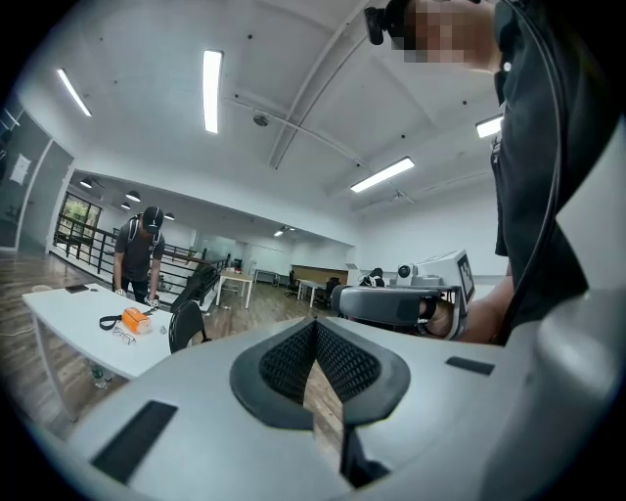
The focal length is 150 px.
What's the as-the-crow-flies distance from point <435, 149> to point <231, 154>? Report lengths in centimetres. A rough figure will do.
392

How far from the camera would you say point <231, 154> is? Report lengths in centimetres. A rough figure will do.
272

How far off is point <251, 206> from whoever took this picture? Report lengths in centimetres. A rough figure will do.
293

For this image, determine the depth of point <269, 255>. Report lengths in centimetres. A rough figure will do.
641

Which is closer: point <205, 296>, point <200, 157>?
point <200, 157>

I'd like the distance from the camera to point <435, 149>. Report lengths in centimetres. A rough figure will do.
164

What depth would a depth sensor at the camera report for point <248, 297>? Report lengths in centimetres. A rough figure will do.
334

